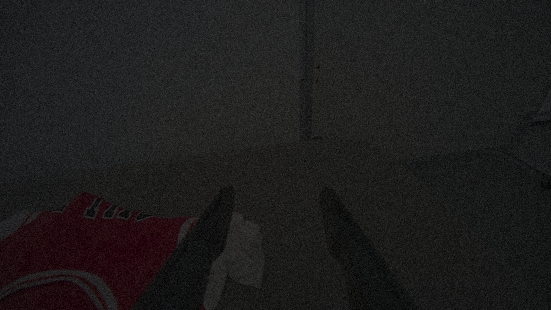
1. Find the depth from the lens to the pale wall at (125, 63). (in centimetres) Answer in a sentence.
The camera is 49.1cm from the pale wall at (125, 63).
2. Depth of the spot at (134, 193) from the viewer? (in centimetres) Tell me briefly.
Depth: 34.8cm.
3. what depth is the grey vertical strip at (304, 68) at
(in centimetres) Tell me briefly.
Looks like 60.8cm.
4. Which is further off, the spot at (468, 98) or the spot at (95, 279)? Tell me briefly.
The spot at (468, 98), I'd say.
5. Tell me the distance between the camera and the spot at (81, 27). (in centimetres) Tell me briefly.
Estimated at 44.1cm.
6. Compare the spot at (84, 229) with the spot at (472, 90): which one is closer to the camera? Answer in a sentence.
It's the spot at (84, 229).
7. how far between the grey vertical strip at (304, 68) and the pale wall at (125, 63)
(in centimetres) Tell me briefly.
About 44.2cm apart.
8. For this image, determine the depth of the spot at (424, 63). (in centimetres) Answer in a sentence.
The spot at (424, 63) sits about 71.7cm away.
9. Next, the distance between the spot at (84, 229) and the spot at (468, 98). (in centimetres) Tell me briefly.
116.7cm
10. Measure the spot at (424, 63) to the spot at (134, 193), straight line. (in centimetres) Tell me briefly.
~89.2cm
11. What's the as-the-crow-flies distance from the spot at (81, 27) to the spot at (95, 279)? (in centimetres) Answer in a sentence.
The distance is about 51.8cm.
